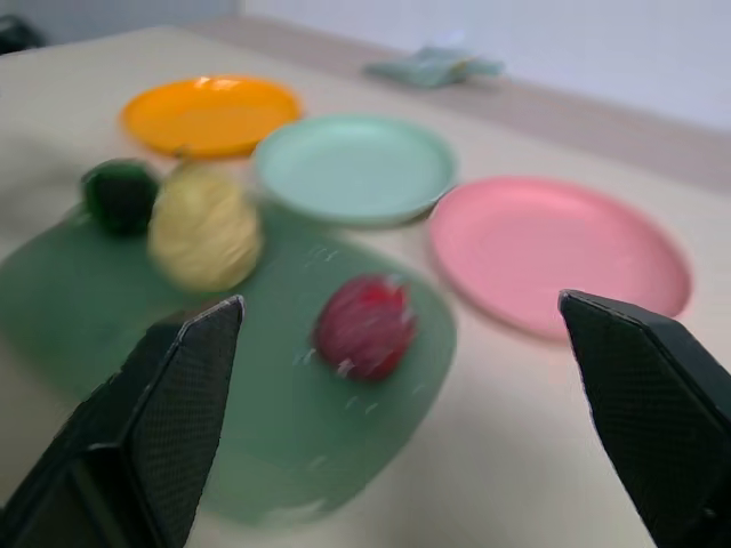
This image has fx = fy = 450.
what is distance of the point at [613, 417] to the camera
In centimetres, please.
approximately 8.0 cm
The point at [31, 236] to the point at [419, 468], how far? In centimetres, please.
approximately 33.4 cm
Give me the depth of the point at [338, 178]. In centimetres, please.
approximately 42.8 cm
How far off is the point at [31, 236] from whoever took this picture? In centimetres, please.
approximately 34.5 cm
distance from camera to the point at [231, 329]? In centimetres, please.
approximately 9.2 cm
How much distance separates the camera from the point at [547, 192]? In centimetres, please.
approximately 39.9 cm
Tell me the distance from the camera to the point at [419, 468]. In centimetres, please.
approximately 22.5 cm
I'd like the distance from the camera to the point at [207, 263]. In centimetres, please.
approximately 27.2 cm
